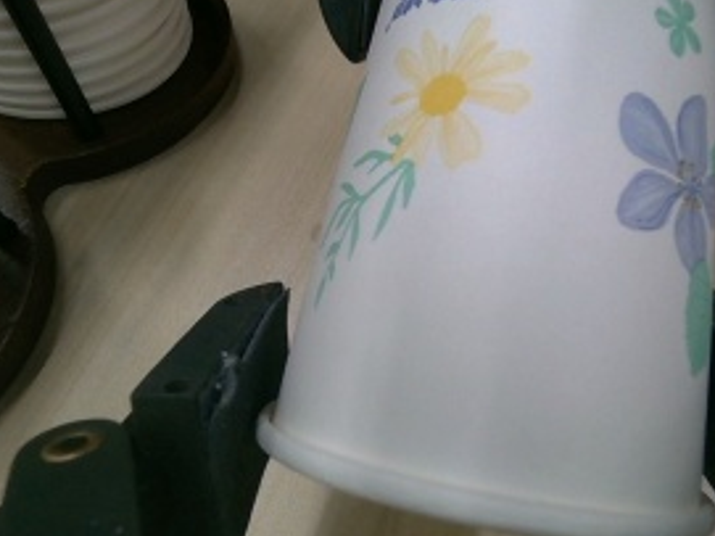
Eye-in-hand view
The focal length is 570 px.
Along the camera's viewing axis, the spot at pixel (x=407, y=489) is 2.0 inches out.
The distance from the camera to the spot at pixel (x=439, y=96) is 2.4 inches.
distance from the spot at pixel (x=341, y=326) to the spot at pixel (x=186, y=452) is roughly 0.9 inches
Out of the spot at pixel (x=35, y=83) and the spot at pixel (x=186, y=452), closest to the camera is the spot at pixel (x=186, y=452).
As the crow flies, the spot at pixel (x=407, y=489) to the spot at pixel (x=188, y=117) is 6.3 inches.
